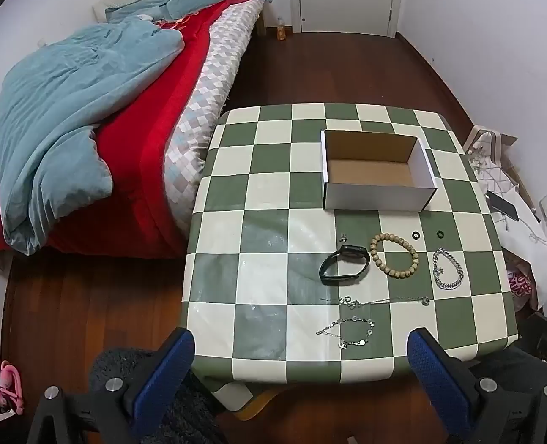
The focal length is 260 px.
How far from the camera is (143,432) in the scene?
0.178 feet

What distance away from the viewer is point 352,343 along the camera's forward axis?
308 millimetres

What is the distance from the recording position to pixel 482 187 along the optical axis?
660 millimetres

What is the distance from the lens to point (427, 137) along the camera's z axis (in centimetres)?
48.1

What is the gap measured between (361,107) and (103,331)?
1128 mm

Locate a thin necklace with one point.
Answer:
(381, 301)

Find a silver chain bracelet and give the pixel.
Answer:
(444, 269)

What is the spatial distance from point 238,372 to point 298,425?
0.475 m

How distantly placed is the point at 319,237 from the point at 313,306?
0.351ft

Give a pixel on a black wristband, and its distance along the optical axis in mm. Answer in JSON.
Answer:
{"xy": [345, 265], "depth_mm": 365}

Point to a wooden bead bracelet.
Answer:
[394,255]

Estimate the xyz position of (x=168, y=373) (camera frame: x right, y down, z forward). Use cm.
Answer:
(-4.0, 5.3, 7.8)

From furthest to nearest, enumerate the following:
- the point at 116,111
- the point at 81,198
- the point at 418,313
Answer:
the point at 116,111 > the point at 81,198 > the point at 418,313

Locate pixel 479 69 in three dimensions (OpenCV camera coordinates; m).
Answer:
(0.990, -0.830, 0.826)

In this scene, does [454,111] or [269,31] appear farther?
[269,31]

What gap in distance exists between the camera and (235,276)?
376mm

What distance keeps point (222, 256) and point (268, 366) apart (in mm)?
177

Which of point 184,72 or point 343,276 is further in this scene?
point 184,72

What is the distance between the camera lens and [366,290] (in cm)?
34.2

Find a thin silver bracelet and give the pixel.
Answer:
[348,332]

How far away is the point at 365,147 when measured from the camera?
432 millimetres

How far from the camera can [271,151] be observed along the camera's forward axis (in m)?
0.494
